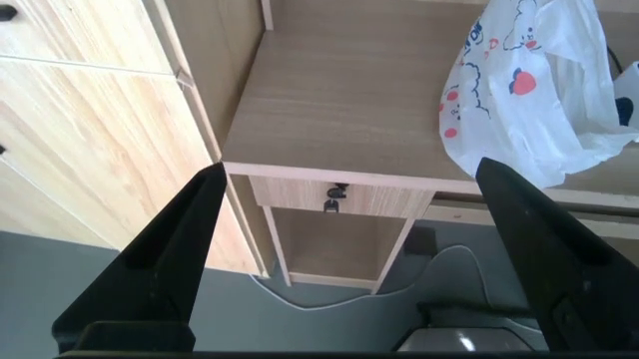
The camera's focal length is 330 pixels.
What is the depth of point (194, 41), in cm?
41.6
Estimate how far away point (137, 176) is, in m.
0.622
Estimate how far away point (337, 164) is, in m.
0.470
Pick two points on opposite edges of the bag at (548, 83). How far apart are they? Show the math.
Physical span ≈ 25.7 cm
Opposite edges: (441, 122), (608, 63)
Apparent span = √((608 − 441)² + (122 − 63)²) = 177 px
